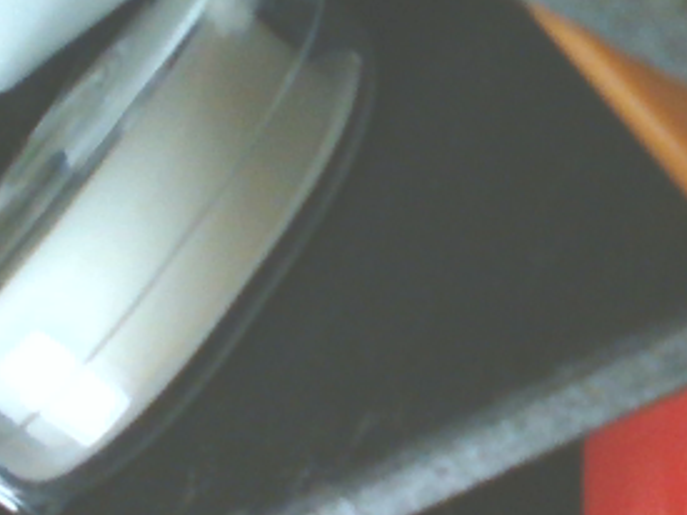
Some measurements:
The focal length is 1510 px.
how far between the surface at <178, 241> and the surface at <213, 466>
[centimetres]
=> 2.6 centimetres
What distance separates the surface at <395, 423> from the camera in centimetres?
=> 11.5 centimetres
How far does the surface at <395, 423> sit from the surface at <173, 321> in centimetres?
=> 4.7 centimetres
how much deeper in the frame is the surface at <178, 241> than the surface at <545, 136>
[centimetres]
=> 3.1 centimetres
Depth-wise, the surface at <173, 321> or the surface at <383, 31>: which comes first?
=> the surface at <173, 321>
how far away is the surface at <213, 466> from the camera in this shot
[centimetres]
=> 14.1 centimetres
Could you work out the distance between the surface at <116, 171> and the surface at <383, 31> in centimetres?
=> 4.5 centimetres
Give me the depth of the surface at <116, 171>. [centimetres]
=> 15.8 centimetres
